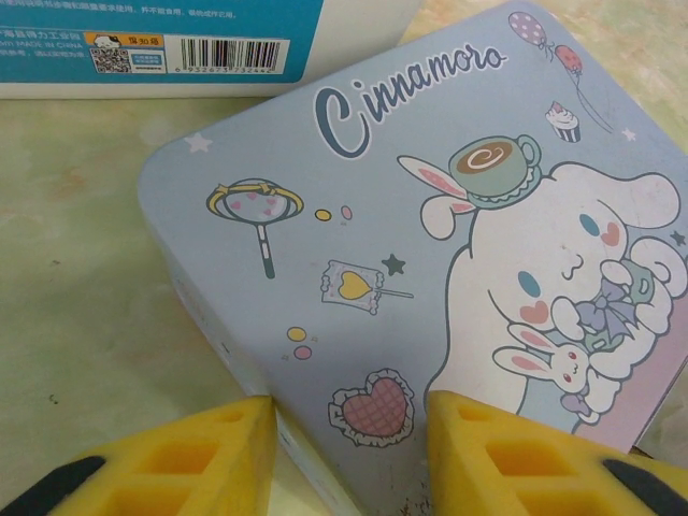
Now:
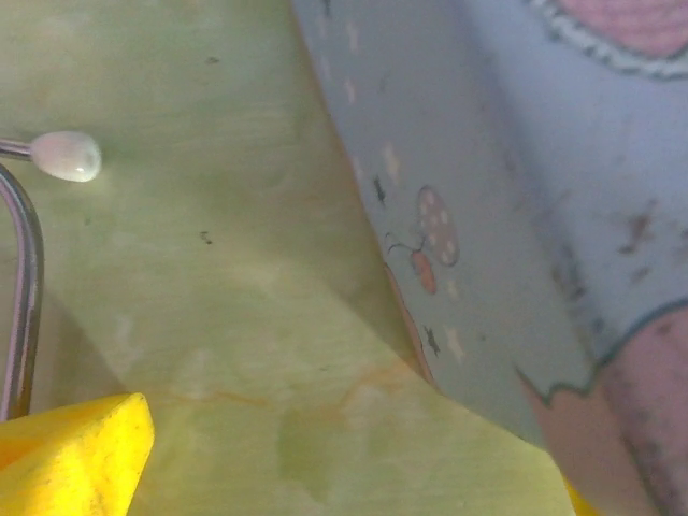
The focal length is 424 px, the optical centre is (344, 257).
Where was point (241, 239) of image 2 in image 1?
[83, 395]
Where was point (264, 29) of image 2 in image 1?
[97, 236]
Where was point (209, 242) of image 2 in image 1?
[55, 402]
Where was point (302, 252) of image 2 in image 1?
[132, 397]
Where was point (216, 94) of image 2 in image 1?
[60, 288]
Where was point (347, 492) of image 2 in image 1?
out of view
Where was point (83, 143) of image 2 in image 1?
out of view
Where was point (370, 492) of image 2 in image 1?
out of view
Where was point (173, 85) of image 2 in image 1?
[23, 285]
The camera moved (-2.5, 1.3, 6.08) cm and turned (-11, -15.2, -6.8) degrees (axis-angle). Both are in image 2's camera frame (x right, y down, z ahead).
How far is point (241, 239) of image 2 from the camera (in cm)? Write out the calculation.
In image 1: (83, 395)
Lens distortion: small
With the camera's turn undone = (83, 395) rotated by (11, 15.2, 6.8) degrees = (217, 278)
Disparity in y = 278 - 239 = 39 px
Pixels from centre = 278 - 257 = 21 px
Depth = (focal length · move down - pixels from centre · move ahead) / disparity = (424 · 1.3 - 21 · 6.08) / 39 = (551.2 - 127.68) / 39 = 423.52 / 39 = 10.9 cm
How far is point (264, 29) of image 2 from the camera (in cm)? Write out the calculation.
In image 1: (97, 236)
Lens distortion: small
With the camera's turn undone = (97, 236) rotated by (11, 15.2, 6.8) degrees = (233, 138)
Disparity in y = 138 - 29 = 109 px
Pixels from centre = 138 - 257 = -119 px
Depth = (focal length · move down - pixels from centre · move ahead) / disparity = (424 · 1.3 - (-119) · 6.08) / 109 = (551.2 - (-723.52)) / 109 = 1274.72 / 109 = 11.7 cm
